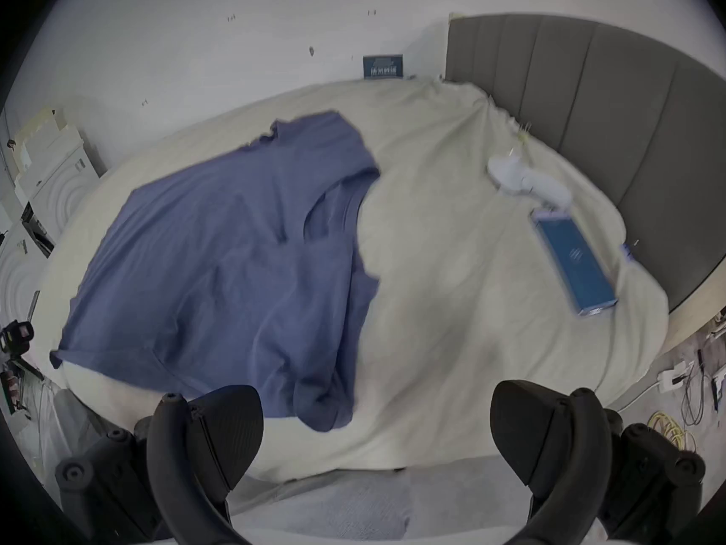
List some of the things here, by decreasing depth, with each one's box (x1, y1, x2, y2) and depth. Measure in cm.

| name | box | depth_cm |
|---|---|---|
| blue rectangular box | [363, 55, 403, 79] | 82.5 |
| white handheld device | [487, 153, 572, 211] | 29.4 |
| blue shirt | [51, 112, 379, 431] | 24.7 |
| blue rectangular box | [532, 210, 617, 316] | 20.3 |

